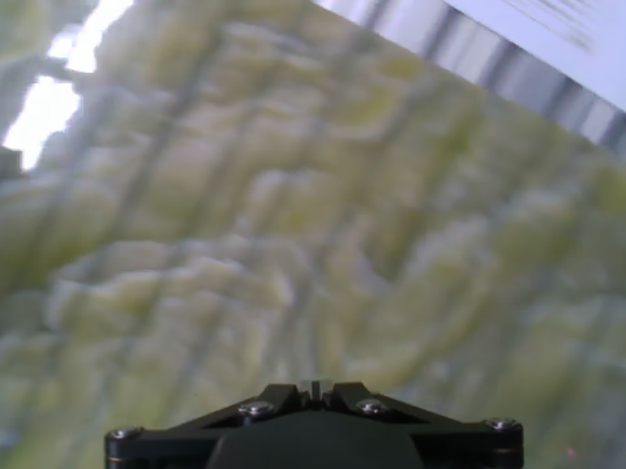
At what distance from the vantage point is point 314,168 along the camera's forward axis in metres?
0.340

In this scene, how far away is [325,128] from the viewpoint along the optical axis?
0.339 meters

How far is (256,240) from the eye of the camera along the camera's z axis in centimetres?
34.3

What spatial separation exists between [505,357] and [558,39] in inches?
7.21

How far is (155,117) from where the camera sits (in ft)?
1.133

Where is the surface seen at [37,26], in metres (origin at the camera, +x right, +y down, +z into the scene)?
(-0.161, -0.121, 0.348)

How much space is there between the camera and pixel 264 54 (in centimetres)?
34.0

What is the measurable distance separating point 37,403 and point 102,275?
0.085 meters

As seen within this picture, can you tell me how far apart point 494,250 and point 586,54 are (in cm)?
12.2

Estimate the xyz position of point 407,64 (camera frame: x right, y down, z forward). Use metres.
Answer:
(0.054, -0.097, 0.336)

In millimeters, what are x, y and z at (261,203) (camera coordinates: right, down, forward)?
(-30, -18, 343)

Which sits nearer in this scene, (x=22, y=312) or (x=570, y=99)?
(x=570, y=99)

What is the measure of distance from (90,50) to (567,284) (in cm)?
30.7

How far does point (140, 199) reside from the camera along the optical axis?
347 mm

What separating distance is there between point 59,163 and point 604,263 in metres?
0.320

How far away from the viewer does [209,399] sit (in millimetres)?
348

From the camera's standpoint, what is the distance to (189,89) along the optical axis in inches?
13.53

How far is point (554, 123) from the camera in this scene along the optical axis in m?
0.332

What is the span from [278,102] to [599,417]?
258 millimetres
